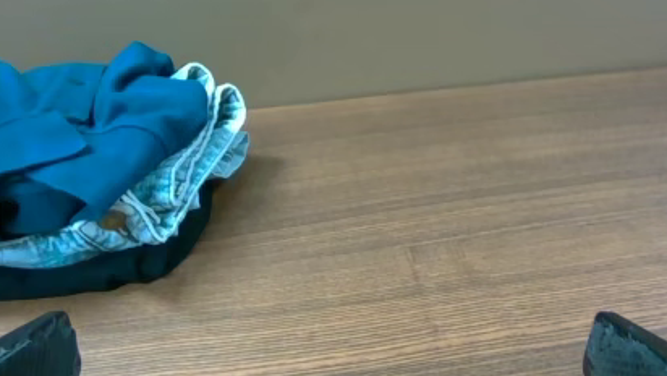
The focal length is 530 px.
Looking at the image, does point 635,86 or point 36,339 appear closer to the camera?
point 36,339

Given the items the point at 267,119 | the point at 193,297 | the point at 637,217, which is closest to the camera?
the point at 193,297

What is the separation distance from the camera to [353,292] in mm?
355

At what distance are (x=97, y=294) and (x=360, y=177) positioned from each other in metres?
0.23

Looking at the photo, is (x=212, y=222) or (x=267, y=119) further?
(x=267, y=119)

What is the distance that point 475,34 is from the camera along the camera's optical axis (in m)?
0.60

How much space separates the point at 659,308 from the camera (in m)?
0.33

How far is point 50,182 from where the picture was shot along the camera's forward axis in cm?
31.5

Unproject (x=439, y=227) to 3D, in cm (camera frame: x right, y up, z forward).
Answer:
(8.1, -3.0, 40.6)

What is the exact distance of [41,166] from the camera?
12.80 inches

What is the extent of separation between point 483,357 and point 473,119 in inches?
12.23

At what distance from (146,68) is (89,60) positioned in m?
0.20

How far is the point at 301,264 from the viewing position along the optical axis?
38.3 centimetres

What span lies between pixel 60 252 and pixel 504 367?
29.3cm

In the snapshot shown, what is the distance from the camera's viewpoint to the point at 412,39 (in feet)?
1.96

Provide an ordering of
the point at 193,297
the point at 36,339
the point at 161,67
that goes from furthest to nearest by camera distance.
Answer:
the point at 161,67, the point at 193,297, the point at 36,339

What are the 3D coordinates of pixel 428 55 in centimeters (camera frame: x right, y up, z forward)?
(11.2, 15.6, 61.0)

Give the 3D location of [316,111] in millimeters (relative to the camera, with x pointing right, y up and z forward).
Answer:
(-19, 89, 599)

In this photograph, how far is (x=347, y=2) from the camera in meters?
0.57

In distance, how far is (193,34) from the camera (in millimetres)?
571

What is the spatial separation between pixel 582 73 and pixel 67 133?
0.58 metres

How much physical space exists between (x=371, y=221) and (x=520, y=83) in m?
0.32
